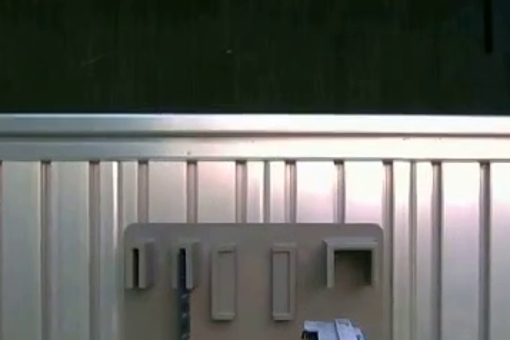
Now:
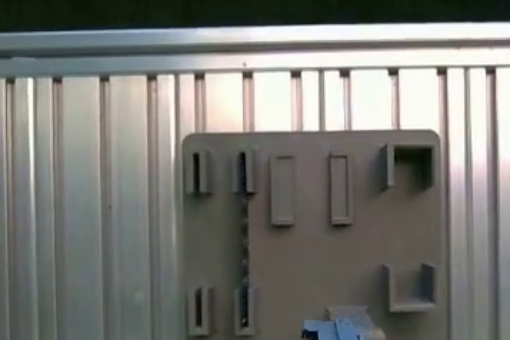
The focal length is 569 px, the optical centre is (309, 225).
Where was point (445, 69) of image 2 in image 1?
[391, 161]
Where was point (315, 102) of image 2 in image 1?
[259, 193]
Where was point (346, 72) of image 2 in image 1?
[292, 162]
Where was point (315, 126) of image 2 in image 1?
[258, 218]
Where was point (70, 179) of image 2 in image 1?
[9, 265]
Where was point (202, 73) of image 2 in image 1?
[145, 160]
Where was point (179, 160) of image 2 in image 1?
[121, 249]
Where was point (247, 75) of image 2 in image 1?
[192, 163]
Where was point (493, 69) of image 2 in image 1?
[439, 162]
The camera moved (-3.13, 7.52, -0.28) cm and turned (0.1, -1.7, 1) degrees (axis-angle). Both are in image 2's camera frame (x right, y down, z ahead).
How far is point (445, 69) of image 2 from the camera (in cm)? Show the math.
In image 1: (391, 161)
Lens distortion: small
With the camera's turn undone = (391, 161) rotated by (-0.1, 1.7, -1) degrees = (407, 160)
Shift in y = 160 − 69 = 91 px
Pixels from centre = 160 − 225 = -65 px
Depth = (focal length × move down − pixels from centre × move ahead) / shift = (569 × 7.52 − (-65) × (-0.28)) / 91 = (4278.88 − 18.2) / 91 = 4260.68 / 91 = 46.8 cm
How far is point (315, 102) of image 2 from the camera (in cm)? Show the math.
In image 1: (259, 193)
Lens distortion: small
With the camera's turn undone = (259, 193) rotated by (-0.1, 1.7, -1) degrees = (275, 195)
Shift in y = 195 − 102 = 93 px
Pixels from centre = 195 − 225 = -30 px
Depth = (focal length × move down − pixels from centre × move ahead) / shift = (569 × 7.52 − (-30) × (-0.28)) / 93 = (4278.88 − 8.4) / 93 = 4270.48 / 93 = 45.9 cm
